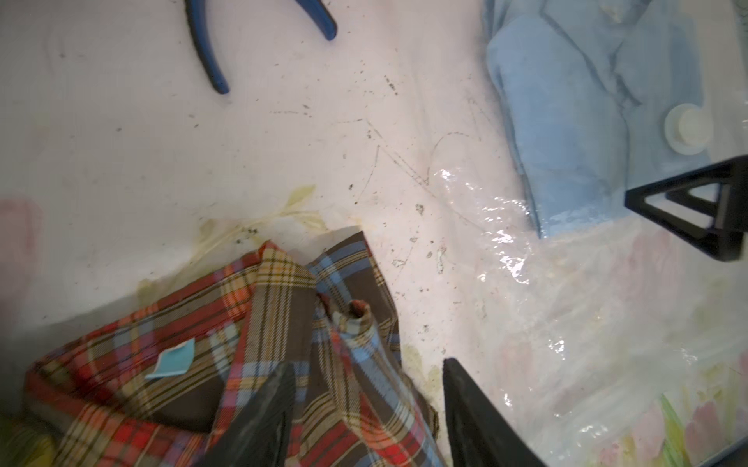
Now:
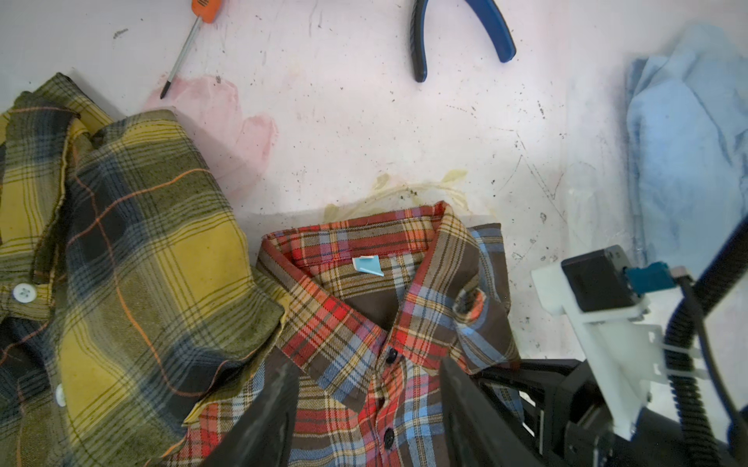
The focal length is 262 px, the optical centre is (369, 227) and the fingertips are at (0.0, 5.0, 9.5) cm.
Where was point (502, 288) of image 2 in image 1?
[373, 313]
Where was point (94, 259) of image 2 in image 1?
out of view
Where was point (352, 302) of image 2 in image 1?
[163, 414]
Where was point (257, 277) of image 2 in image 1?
[9, 436]
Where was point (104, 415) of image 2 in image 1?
out of view
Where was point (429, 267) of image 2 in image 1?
[247, 337]
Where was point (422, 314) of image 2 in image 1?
[250, 400]
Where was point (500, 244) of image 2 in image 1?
[364, 260]
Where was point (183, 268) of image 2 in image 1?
out of view
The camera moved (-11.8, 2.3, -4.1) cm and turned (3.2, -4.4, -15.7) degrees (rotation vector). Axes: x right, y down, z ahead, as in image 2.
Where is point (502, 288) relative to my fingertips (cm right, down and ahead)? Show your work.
In image 1: (373, 313)
Lens distortion: small
With the camera's turn undone = (373, 313) rotated by (-3.2, 4.4, 15.7) degrees = (367, 330)
Shift in x = 367 - 502 = -135 px
Pixels from centre = 367 - 369 = -2 px
Depth = (focal length · move right - pixels from centre · move ahead) / shift = (262 · (-11.8) - (-2) · (-4.1)) / (-135) = (-3091.6 - 8.2) / (-135) = -3099.8 / (-135) = 23.0 cm
Right of the camera ≈ 11.6 cm
Down from the camera ≈ 5.1 cm
From the fingertips = (right, down, depth) - fingertips = (11.6, 5.1, 23.0) - (0.0, 5.0, 9.5) = (11.6, 0.1, 13.5) cm
Would closing now pinch that exact spot? no
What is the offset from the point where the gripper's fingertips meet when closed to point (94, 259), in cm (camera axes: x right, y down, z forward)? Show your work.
In image 1: out of view, so can't triangulate
Depth ≈ 17.0 cm
Right of the camera = (x - centre x) · depth / focal length = (94 - 369) · 17.0 / 262 = -17.8 cm
Down from the camera = (y - centre y) · depth / focal length = (259 - 227) · 17.0 / 262 = 2.1 cm
From the fingertips = (right, down, depth) - fingertips = (-17.8, 2.1, 17.0) - (0.0, 5.0, 9.5) = (-17.8, -2.9, 7.5) cm
Would closing now pinch that exact spot? no
